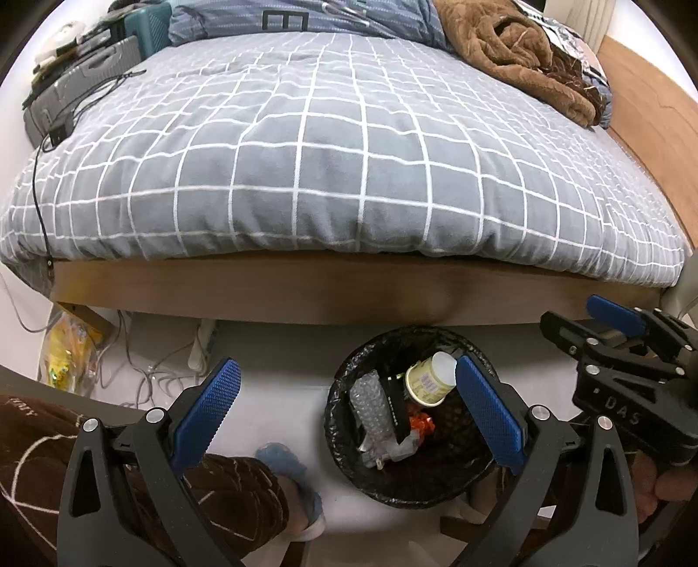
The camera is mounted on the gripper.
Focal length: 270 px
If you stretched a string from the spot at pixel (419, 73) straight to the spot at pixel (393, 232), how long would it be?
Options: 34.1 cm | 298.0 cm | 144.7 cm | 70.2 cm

34.1 cm

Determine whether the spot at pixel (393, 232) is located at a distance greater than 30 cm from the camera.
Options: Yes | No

No

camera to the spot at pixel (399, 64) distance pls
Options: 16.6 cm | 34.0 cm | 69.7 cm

34.0 cm

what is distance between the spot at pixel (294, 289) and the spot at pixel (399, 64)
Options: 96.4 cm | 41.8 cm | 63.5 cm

41.8 cm

